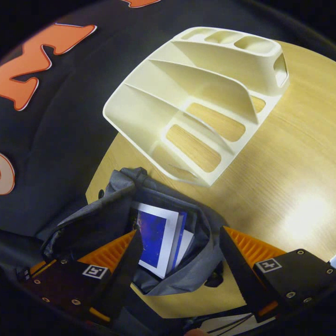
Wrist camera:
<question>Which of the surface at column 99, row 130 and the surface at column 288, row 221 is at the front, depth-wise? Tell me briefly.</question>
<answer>Should be the surface at column 288, row 221.</answer>
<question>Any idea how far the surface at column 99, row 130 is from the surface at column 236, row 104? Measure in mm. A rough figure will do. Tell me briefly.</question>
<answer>Estimated: 499 mm.</answer>
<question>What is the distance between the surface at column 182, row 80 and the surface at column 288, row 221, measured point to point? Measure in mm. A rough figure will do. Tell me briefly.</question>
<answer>Somewhere around 394 mm.</answer>
